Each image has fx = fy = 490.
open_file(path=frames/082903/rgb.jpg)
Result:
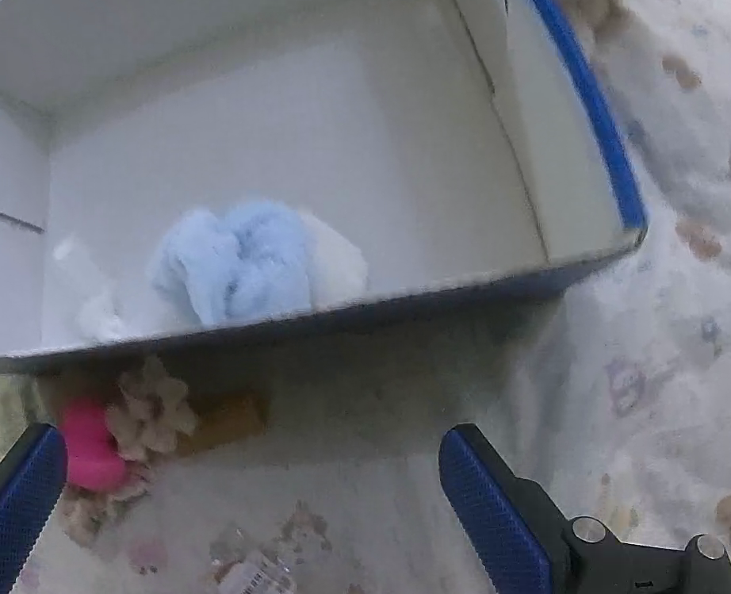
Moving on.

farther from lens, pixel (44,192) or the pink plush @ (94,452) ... pixel (44,192)
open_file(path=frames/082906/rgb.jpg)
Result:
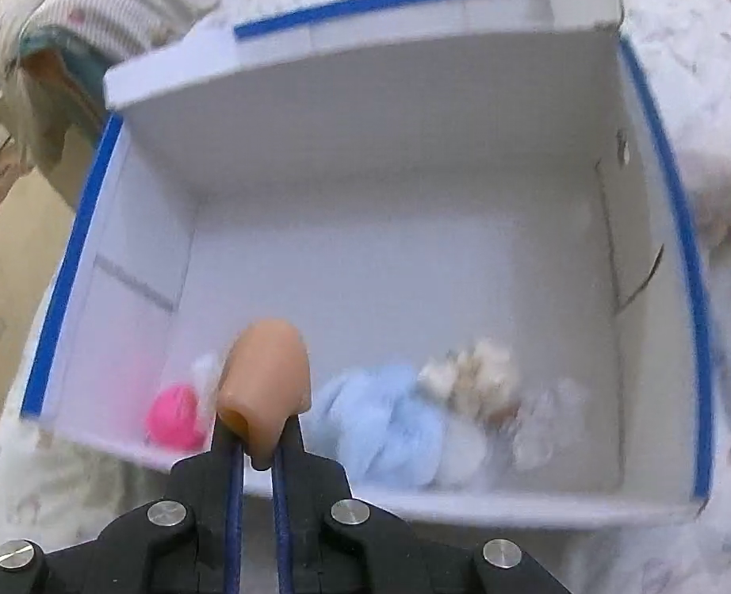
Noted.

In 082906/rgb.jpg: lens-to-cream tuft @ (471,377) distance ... 0.243 meters
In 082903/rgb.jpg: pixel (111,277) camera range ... 0.279 meters
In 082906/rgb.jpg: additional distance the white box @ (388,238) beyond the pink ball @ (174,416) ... 0.050 meters
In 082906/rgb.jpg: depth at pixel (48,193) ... 1.591 meters
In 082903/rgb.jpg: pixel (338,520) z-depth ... 0.203 meters
